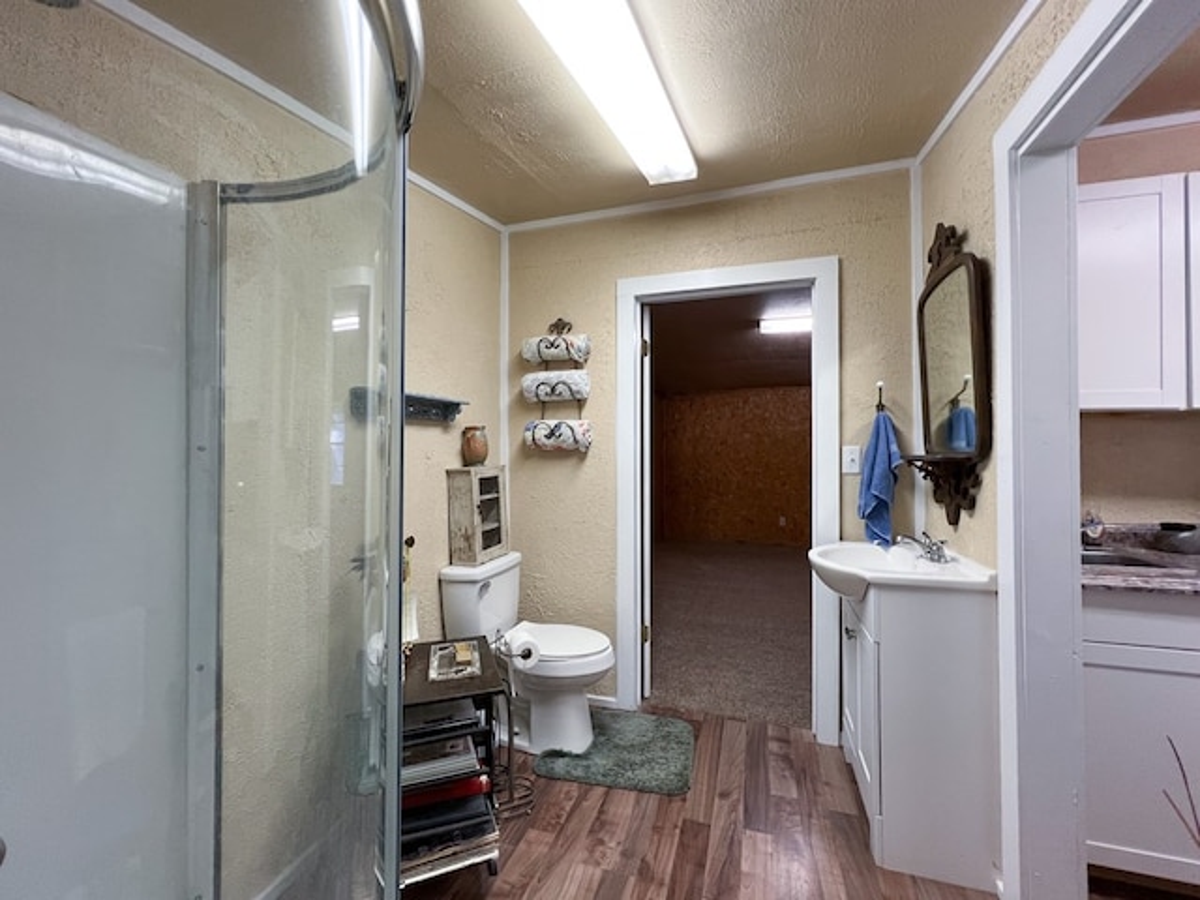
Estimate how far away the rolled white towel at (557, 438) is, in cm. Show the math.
Edge pixels: (523, 433), (591, 436)
Actual size ≈ 31.4 cm
Size in pixels = sqrt((591 - 523)^2 + (436 - 433)^2) = 68 px
Focal length ≈ 480 px
Depth = focal length * actual size / size in pixels = 480 * 31.4 / 68 = 221.6 cm
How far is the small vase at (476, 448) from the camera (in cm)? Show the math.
Edge pixels: (475, 425), (475, 466)
Actual size ≈ 17.8 cm
Size in pixels = 466 - 425 = 41 px
Depth = focal length * actual size / size in pixels = 480 * 17.8 / 41 = 208.4 cm
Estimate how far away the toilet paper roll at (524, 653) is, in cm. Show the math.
Edge pixels: (524, 633), (524, 670)
Actual size ≈ 13.0 cm
Size in pixels = 670 - 633 = 37 px
Depth = focal length * actual size / size in pixels = 480 * 13.0 / 37 = 168.6 cm
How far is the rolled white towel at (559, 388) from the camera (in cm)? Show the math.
Edge pixels: (520, 387), (590, 384)
Actual size ≈ 31.9 cm
Size in pixels = sqrt((590 - 520)^2 + (387 - 384)^2) = 70 px
Depth = focal length * actual size / size in pixels = 480 * 31.9 / 70 = 218.7 cm
